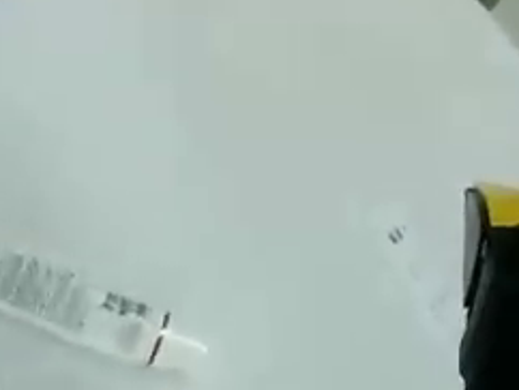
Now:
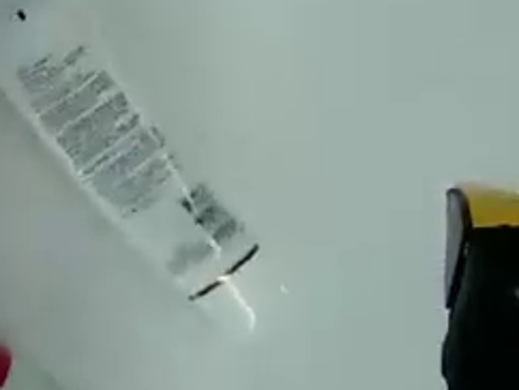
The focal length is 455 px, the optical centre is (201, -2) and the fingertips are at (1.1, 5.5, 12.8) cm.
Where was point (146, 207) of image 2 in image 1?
[85, 319]
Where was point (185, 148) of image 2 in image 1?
[88, 273]
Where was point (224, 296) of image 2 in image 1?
[171, 344]
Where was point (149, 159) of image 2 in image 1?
[69, 289]
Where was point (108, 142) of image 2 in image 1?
[41, 291]
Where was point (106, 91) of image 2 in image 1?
[23, 262]
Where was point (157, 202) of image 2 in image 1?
[88, 312]
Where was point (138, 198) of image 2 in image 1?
[77, 315]
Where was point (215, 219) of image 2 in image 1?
[130, 308]
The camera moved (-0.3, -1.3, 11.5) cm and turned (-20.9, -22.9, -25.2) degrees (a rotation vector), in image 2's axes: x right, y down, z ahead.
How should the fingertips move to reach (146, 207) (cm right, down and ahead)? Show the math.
Match in image 1: (85, 319)
Lens distortion: too large to triangulate
Depth ~ 17.7 cm
Right of the camera ~ -2.3 cm
Down from the camera ~ 8.9 cm
Offset = (right, down, depth) - fingertips = (-2.3, 8.9, 17.7) - (1.1, 5.5, 12.8) = (-3.4, 3.4, 4.9) cm
Between the fingers? no
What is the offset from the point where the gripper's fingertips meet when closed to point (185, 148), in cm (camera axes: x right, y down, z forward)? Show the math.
Match in image 1: (88, 273)
Lens distortion: too large to triangulate
Depth ~ 21.0 cm
Right of the camera ~ -0.8 cm
Down from the camera ~ 7.2 cm
Offset = (right, down, depth) - fingertips = (-0.8, 7.2, 21.0) - (1.1, 5.5, 12.8) = (-1.9, 1.7, 8.2) cm
Between the fingers? no
